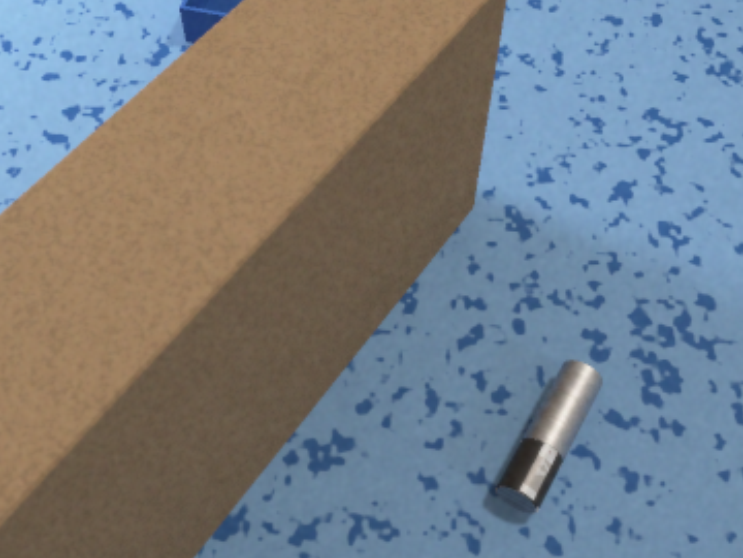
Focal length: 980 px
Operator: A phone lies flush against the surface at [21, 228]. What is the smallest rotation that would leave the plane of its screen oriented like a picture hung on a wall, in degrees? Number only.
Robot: 90
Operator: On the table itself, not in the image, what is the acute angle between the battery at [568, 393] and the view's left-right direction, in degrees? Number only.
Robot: 59
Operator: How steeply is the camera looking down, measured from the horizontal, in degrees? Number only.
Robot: 58
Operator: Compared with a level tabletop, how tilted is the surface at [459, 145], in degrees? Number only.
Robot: 90
